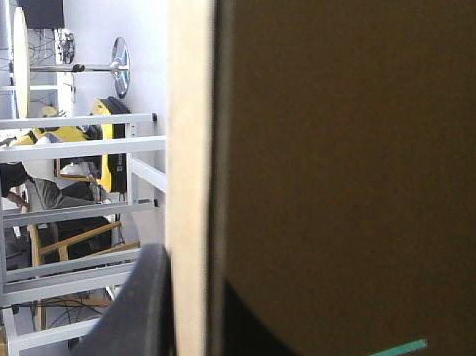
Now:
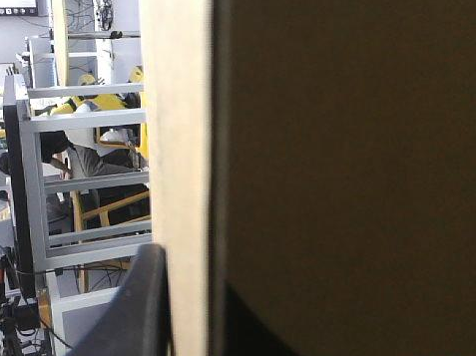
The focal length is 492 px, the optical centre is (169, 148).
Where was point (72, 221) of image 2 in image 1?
[29, 257]
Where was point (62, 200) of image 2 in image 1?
[18, 236]
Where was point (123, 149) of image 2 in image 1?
[83, 182]
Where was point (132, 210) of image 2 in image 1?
[92, 245]
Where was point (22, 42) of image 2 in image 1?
out of view
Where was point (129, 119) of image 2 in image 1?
[90, 150]
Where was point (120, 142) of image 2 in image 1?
[80, 175]
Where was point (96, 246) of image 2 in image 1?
[55, 281]
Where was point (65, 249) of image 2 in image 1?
[23, 284]
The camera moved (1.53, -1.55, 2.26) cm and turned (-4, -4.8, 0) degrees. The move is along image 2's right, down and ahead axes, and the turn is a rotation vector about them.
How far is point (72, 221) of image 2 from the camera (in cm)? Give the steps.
Match in image 1: (29, 257)
Lens distortion: small
With the camera's turn undone = (29, 257) rotated by (4, 4.8, 0) degrees = (74, 220)
Disparity in x = 74 - 72 = 2 px, too small to triangulate
Depth by eye: about 363.7 cm
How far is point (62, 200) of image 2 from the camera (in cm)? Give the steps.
Match in image 1: (18, 236)
Lens distortion: small
With the camera's turn undone = (18, 236) rotated by (4, 4.8, 0) degrees = (63, 199)
Disparity in x = 63 - 62 = 1 px, too small to triangulate
Depth by eye: about 370.2 cm
